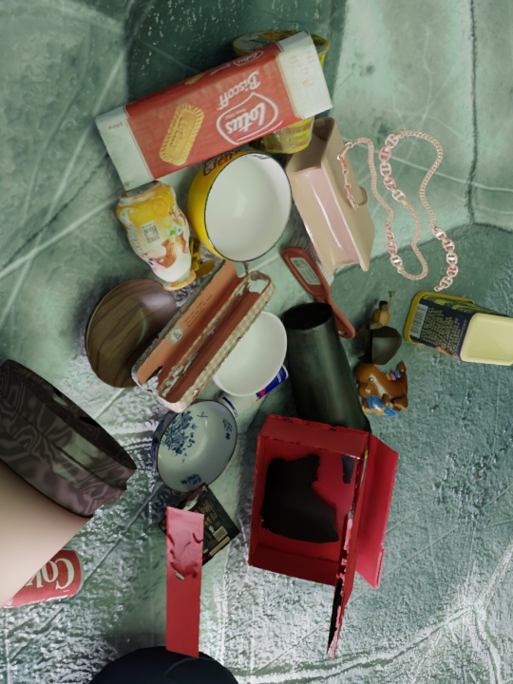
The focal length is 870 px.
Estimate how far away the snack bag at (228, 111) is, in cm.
84.5
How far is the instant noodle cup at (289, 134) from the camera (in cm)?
91.5
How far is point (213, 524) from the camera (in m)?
1.048
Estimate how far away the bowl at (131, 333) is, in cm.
91.8
